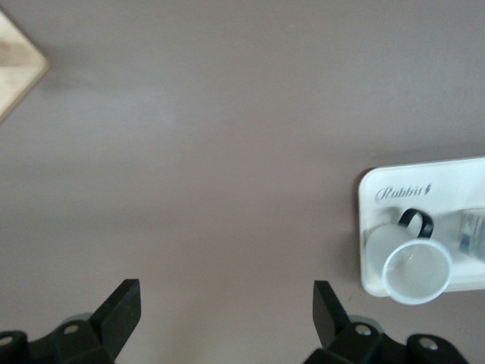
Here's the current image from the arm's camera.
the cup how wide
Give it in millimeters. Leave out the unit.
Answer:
90
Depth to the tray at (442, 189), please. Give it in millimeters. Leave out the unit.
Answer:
462
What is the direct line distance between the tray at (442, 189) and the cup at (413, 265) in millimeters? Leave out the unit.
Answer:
132
